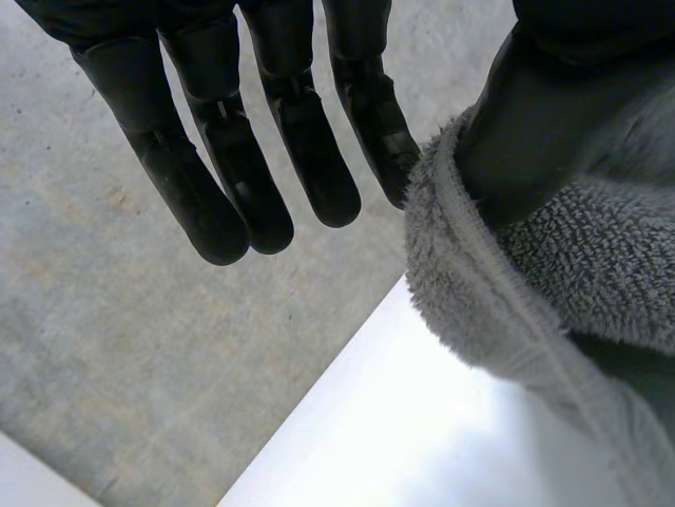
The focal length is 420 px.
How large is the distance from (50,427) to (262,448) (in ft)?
0.950

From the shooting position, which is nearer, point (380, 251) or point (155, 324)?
point (155, 324)

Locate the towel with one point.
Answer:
[591,255]

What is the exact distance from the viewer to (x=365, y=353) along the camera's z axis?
1.936ft

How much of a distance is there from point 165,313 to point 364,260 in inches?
12.77

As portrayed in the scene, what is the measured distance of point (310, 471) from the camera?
1.523ft

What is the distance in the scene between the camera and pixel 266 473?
1.810 ft

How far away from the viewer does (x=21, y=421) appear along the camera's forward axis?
54.5 centimetres

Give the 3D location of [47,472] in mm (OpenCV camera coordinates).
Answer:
(-375, 278, 530)

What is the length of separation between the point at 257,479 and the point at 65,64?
25.57 inches

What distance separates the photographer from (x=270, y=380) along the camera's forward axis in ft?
2.110

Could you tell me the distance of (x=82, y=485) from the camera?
0.559 m

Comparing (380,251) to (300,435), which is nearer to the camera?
(300,435)

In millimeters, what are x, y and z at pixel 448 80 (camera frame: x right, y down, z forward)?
(211, -337, 788)

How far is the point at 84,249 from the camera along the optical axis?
58.4 cm

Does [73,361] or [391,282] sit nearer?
[73,361]

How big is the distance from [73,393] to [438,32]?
2.833 ft

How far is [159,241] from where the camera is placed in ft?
2.012
